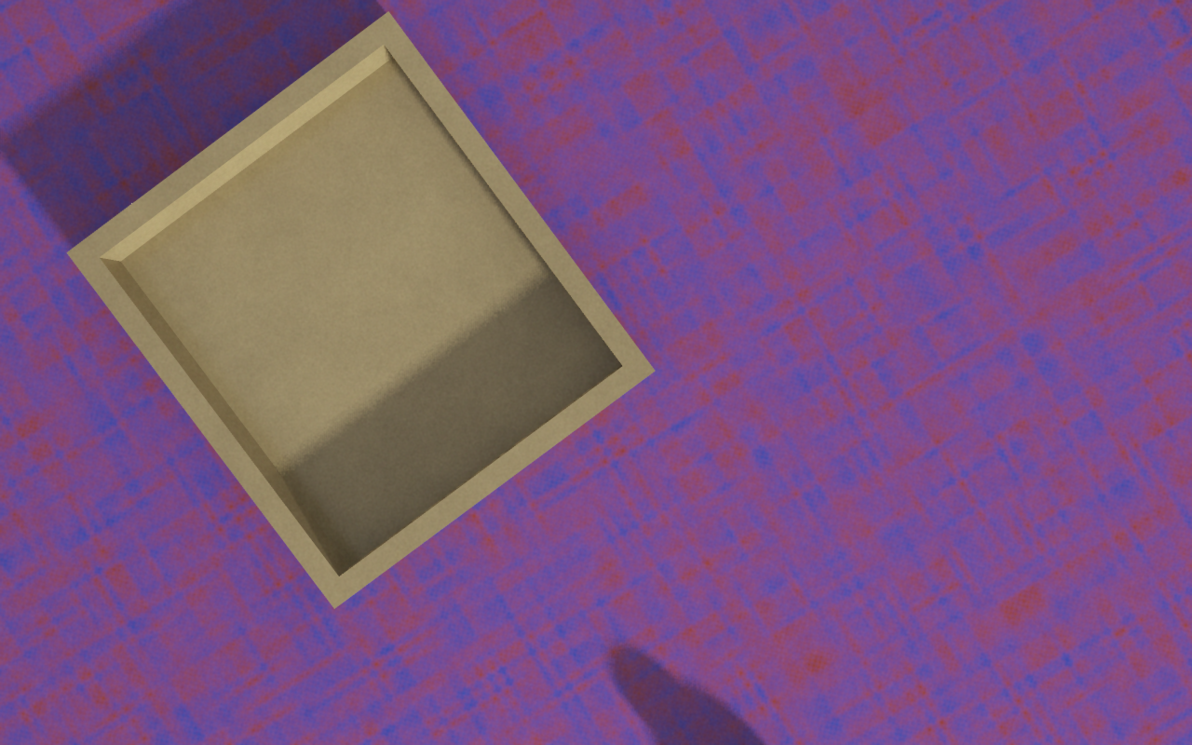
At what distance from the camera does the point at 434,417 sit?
322 mm

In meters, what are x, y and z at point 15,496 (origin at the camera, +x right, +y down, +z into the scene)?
(-0.155, 0.033, 0.325)

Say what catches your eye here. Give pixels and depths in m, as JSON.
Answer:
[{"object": "tray", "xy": [360, 310], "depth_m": 0.321}]

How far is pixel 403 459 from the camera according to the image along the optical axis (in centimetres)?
32.2

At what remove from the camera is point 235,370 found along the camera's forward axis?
1.054 feet

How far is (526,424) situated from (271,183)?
0.303ft

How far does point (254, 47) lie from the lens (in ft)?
1.057

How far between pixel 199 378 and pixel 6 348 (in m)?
0.056

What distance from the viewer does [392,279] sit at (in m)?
0.321

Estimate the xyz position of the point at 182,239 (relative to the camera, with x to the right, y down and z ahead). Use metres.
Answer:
(-0.109, -0.035, 0.320)

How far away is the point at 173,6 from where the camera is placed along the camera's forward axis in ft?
1.056

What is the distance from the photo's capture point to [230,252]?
12.62 inches

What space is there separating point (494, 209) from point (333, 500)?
8.8 centimetres

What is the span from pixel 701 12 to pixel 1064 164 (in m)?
0.105

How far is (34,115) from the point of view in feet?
1.059

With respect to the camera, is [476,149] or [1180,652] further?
[1180,652]
